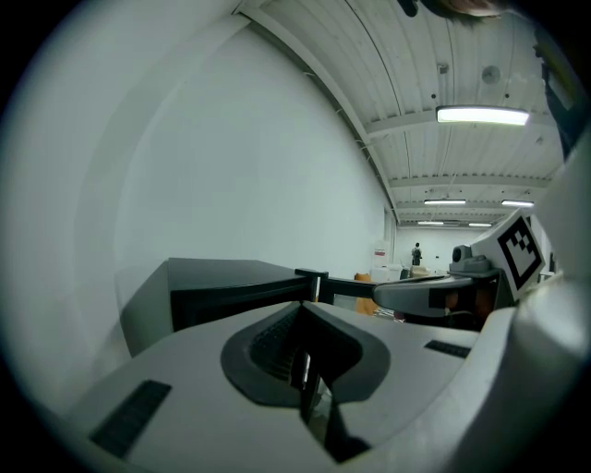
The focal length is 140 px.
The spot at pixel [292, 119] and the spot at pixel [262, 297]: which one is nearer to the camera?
The spot at pixel [262, 297].
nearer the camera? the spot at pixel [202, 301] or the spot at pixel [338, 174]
The spot at pixel [202, 301].
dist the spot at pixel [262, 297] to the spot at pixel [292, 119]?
106.3 centimeters.
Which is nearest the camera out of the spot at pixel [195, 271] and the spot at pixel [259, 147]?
The spot at pixel [195, 271].
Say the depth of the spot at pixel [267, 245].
70.5 centimeters.
